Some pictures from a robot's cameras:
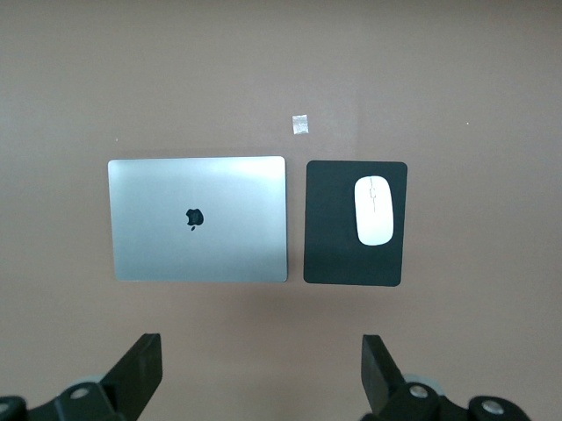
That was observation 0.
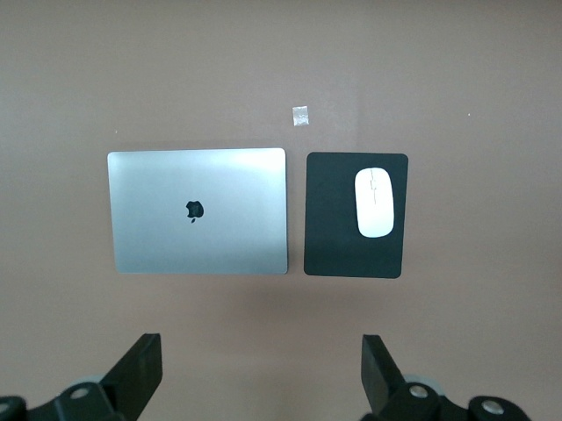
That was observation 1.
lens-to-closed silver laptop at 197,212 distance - 0.574 meters
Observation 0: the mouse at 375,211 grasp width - 0.059 meters
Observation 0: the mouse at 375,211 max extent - 0.112 meters
